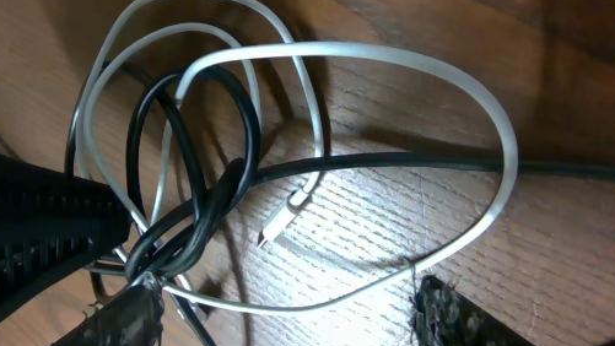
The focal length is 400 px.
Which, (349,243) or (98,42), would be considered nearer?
(349,243)

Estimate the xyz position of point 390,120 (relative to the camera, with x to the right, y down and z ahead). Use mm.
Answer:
(26, -17, 130)

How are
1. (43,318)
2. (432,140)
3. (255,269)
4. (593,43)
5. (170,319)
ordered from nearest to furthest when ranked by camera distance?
1. (593,43)
2. (432,140)
3. (255,269)
4. (170,319)
5. (43,318)

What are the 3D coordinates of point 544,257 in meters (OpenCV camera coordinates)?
(0.070, 0.025, 0.123)

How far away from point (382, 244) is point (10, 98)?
0.213 meters

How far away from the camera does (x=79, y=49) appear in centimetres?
17.6

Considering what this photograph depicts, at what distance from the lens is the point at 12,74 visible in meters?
0.201

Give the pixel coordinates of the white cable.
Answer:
[379,53]

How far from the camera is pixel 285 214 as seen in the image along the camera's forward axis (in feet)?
0.510

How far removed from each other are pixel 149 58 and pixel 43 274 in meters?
0.093

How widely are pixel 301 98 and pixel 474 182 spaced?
0.062m

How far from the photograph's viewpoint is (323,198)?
0.485 feet

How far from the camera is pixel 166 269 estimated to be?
0.416 ft

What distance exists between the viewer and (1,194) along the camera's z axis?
105 millimetres

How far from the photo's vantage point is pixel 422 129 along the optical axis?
12.7cm

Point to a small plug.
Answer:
[287,220]

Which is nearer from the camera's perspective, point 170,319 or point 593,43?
point 593,43

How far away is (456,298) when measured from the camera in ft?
0.272
